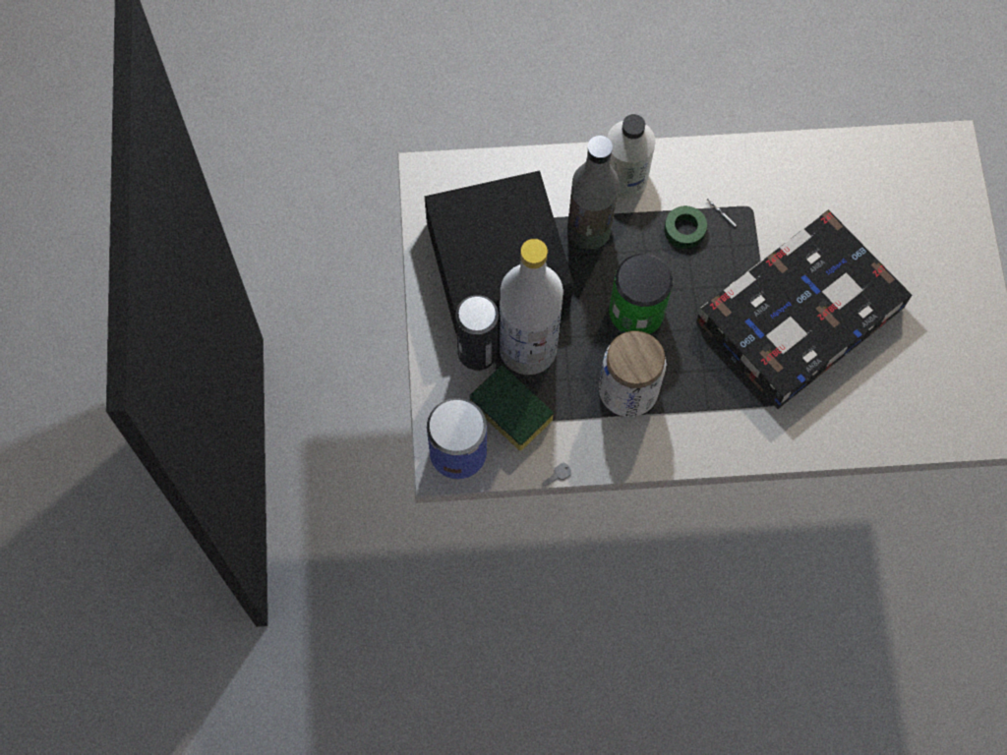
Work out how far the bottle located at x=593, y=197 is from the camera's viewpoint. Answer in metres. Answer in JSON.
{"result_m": 1.98}
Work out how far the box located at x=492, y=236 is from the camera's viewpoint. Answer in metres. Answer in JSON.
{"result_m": 2.04}
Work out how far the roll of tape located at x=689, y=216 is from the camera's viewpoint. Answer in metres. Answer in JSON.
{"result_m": 2.13}
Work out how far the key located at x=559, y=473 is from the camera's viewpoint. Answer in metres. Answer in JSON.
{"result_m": 2.01}
